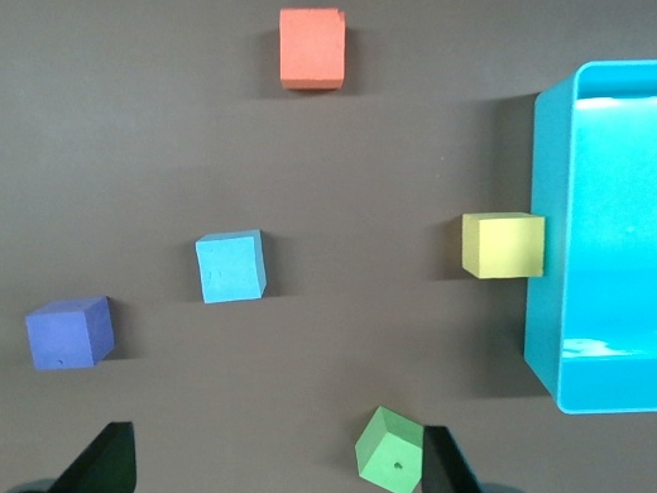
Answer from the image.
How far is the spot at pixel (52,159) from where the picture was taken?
514 mm
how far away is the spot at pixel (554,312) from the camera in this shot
472 mm
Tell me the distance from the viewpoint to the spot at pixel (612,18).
509 mm
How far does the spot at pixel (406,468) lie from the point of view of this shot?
516 mm
